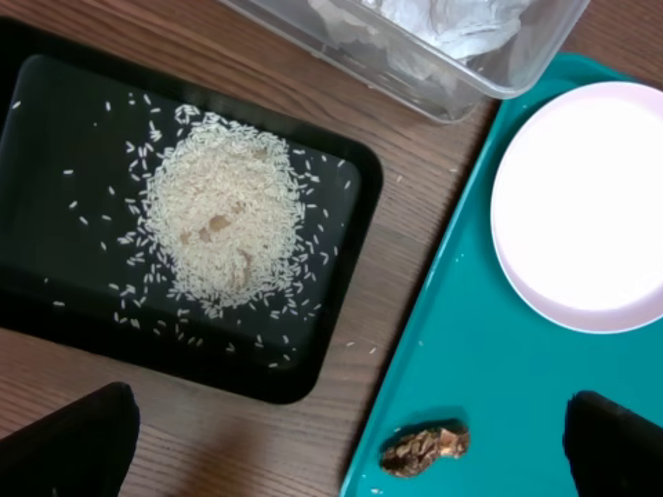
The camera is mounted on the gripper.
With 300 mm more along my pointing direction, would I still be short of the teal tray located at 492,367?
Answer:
no
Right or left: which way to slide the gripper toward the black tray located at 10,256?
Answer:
left
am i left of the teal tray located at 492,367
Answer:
yes
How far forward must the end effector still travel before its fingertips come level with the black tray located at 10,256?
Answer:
21.0 cm
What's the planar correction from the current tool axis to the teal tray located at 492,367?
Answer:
11.1 cm right, 16.9 cm down
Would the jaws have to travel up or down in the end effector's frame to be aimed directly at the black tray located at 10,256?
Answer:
down
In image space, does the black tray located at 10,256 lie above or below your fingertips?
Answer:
above
